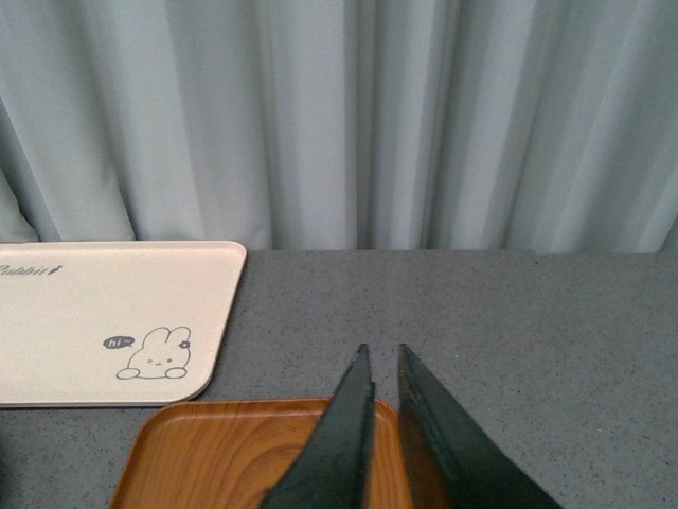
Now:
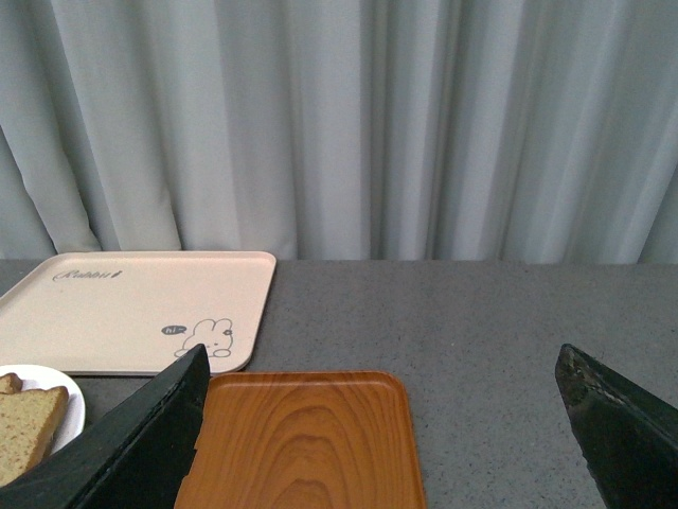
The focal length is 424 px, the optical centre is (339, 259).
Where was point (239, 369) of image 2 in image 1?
[196, 395]
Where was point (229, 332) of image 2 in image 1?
[186, 344]
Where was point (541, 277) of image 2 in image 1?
[554, 269]
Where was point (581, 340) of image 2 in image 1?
[606, 349]
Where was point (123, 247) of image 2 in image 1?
[63, 236]
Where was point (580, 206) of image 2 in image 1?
[598, 187]
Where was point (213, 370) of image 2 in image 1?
[163, 398]
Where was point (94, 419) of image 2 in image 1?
[3, 469]
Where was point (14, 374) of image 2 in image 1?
out of view
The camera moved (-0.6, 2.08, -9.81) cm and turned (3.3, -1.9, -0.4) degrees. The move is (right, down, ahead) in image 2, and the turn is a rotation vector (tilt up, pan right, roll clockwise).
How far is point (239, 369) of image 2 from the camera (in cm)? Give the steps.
In image 1: (196, 395)
Lens distortion: small
With the camera's turn undone = (196, 395) rotated by (-3.3, 1.9, 0.4) degrees = (208, 420)
Disparity in y = 420 - 369 = 51 px
Pixels from centre = 420 - 259 = 161 px
Depth = (focal length * move down - pixels from centre * move ahead) / disparity = (424 * 2.08 - 161 * (-9.81)) / 51 = (881.92 - (-1579.41)) / 51 = 2461.33 / 51 = 48.3 cm
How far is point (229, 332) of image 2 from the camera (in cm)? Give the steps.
In image 1: (186, 344)
Lens distortion: small
With the camera's turn undone = (186, 344) rotated by (-3.3, 1.9, 0.4) degrees = (199, 368)
Disparity in y = 368 - 332 = 36 px
Pixels from centre = 368 - 259 = 109 px
Depth = (focal length * move down - pixels from centre * move ahead) / disparity = (424 * 2.08 - 109 * (-9.81)) / 36 = (881.92 - (-1069.29)) / 36 = 1951.21 / 36 = 54.2 cm
